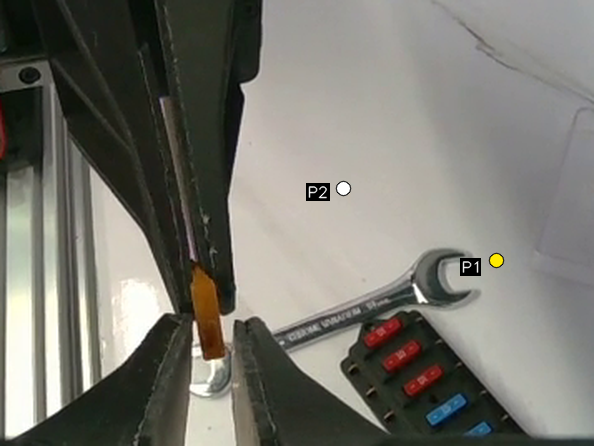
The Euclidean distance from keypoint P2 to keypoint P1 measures 10.0 cm.
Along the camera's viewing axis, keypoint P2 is 41.3 cm out.
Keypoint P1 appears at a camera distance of 37.2 cm.
